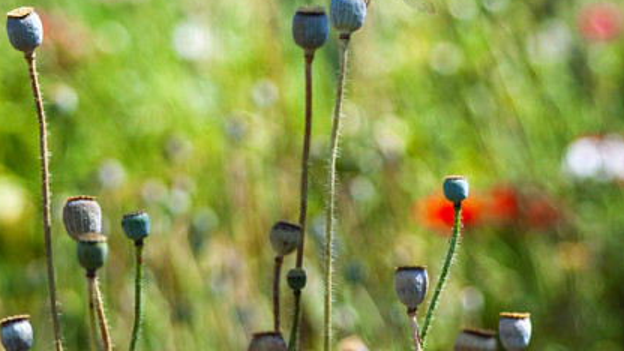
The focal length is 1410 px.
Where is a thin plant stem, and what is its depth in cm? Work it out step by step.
Pixel: (444, 269)
Endpoints: (423, 348), (461, 204)
Span in the image = sqrt((461 - 423)**2 + (348 - 204)**2) = 149 px
True span ~ 5.2 cm
Distance from the camera = focal length * true span / span in the image = 1410 * 5.2 / 149 = 49.2 cm
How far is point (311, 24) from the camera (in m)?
0.51
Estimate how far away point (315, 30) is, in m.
0.51
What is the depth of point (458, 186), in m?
0.50
